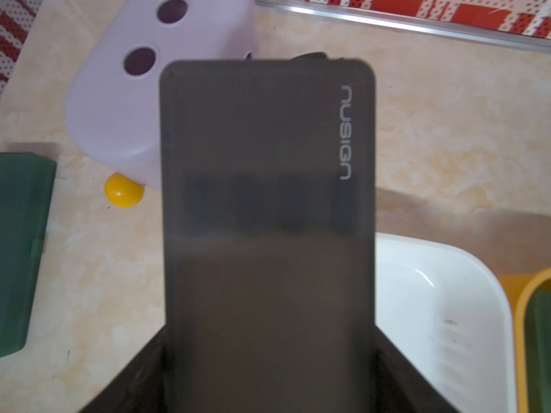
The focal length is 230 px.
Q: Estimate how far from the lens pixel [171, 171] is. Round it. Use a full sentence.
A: Pixel [171, 171] sits 3 in from the camera.
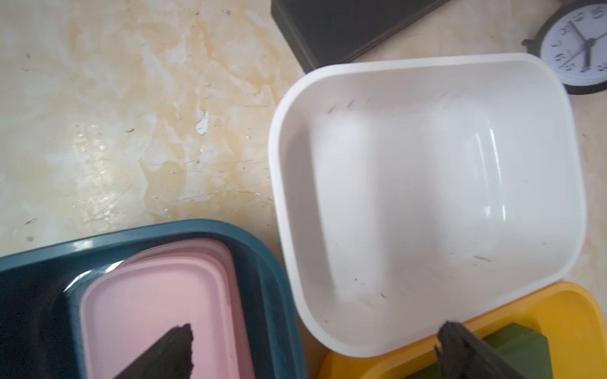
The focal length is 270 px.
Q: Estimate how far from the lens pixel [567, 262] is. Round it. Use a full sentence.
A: Pixel [567, 262] sits 8 in from the camera.
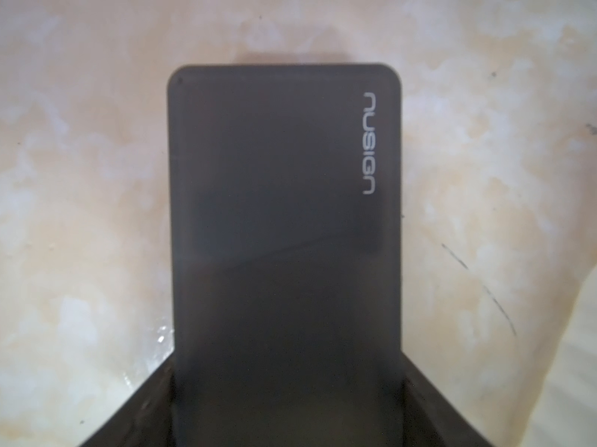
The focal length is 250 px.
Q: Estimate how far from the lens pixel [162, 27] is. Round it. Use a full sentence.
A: Pixel [162, 27] sits 4 in from the camera.
